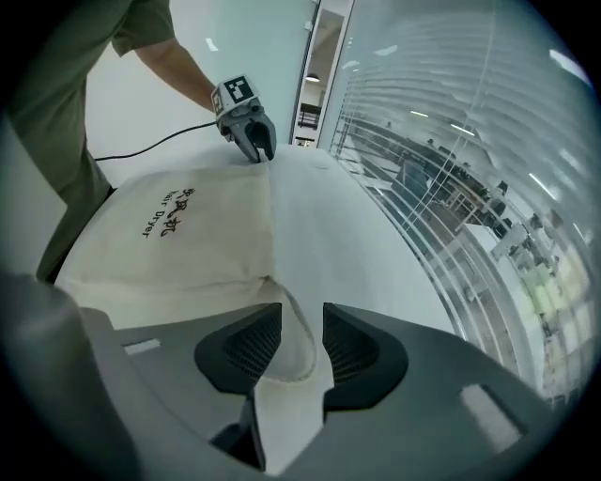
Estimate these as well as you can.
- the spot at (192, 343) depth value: 41 millimeters
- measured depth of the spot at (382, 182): 270 millimeters
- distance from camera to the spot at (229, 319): 66 millimeters
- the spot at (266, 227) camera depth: 180 millimeters
